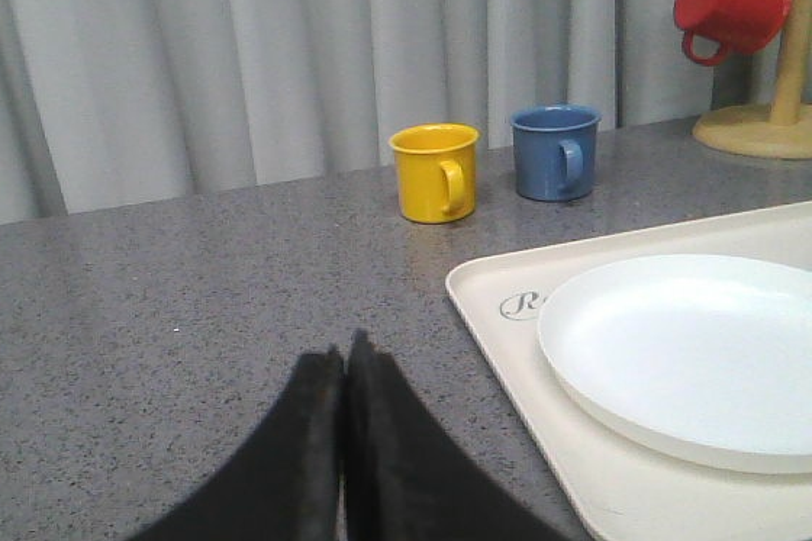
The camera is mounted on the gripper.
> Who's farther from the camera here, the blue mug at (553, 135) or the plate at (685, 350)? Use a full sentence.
In terms of distance to the camera, between the blue mug at (553, 135) and the plate at (685, 350) the larger belongs to the blue mug.
